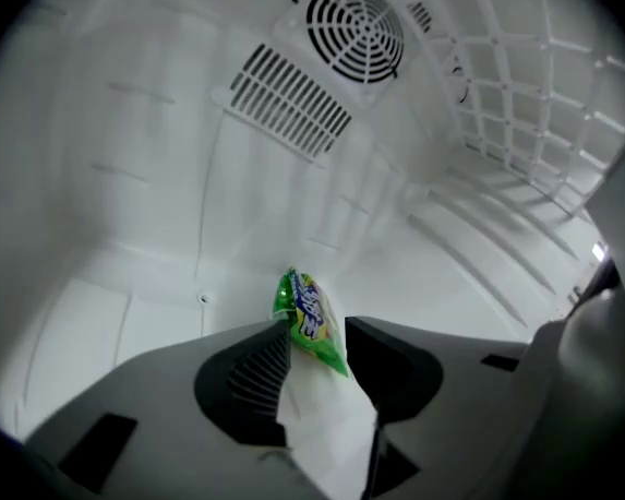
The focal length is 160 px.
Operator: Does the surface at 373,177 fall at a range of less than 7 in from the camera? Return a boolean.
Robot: true
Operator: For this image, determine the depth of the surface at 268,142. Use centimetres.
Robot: 9.4
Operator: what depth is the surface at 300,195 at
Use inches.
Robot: 5.2
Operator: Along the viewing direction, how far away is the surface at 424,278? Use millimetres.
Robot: 161
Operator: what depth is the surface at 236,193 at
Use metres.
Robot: 0.110
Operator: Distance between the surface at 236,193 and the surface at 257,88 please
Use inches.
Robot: 2.8
